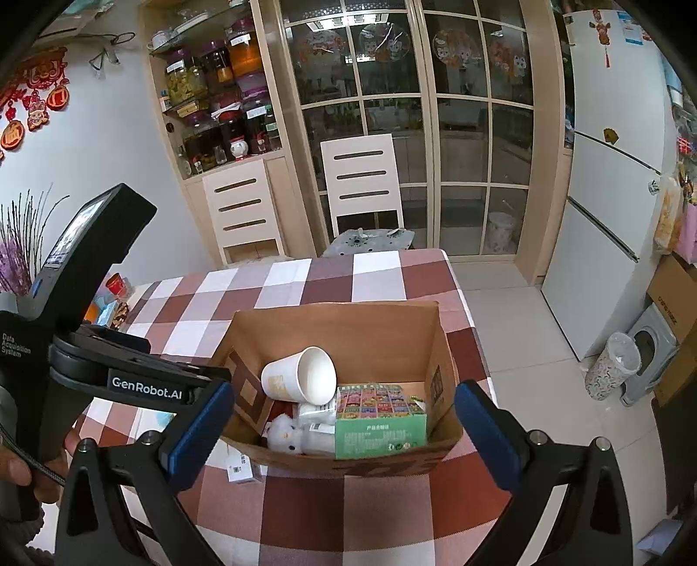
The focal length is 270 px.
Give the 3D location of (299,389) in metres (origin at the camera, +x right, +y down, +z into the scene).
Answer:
(-0.048, 0.098, 0.280)

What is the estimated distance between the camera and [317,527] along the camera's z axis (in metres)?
0.231

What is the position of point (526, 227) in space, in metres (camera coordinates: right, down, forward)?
(1.188, -0.473, 1.393)

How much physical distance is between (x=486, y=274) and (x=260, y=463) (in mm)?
1722

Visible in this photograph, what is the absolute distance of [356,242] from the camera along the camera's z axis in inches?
50.62

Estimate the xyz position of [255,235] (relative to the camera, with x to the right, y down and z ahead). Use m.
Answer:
(-0.445, -0.331, 1.273)

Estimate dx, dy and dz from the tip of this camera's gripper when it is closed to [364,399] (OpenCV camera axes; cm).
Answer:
(1.9, 6.0, 12.0)

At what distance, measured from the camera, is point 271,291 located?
59.1 cm

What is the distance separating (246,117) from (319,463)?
136.4cm

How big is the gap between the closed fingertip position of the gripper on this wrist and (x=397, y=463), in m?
0.131

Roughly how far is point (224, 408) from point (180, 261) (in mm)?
1381

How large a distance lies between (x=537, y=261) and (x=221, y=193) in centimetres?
182.0

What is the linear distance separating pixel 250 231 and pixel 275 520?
1.258m

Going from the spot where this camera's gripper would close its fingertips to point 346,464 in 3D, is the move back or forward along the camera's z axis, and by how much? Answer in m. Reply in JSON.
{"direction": "forward", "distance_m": 0.065}

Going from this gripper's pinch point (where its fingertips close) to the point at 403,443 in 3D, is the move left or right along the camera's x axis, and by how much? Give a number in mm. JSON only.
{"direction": "right", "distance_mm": 49}

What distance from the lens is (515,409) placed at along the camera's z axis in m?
0.930

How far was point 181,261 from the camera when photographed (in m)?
1.194

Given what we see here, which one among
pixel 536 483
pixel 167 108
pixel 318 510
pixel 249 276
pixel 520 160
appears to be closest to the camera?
pixel 536 483

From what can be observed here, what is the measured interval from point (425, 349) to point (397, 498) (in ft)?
0.618

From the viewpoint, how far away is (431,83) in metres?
0.965

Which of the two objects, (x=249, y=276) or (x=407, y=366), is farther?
(x=249, y=276)

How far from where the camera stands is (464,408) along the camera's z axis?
98 mm

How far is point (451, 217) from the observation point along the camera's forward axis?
1562 millimetres

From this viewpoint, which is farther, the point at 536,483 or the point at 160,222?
the point at 160,222

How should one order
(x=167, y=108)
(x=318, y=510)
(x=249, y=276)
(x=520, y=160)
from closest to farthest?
(x=318, y=510) → (x=249, y=276) → (x=167, y=108) → (x=520, y=160)

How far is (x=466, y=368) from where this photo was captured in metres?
0.367

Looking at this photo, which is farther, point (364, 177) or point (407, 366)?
point (364, 177)
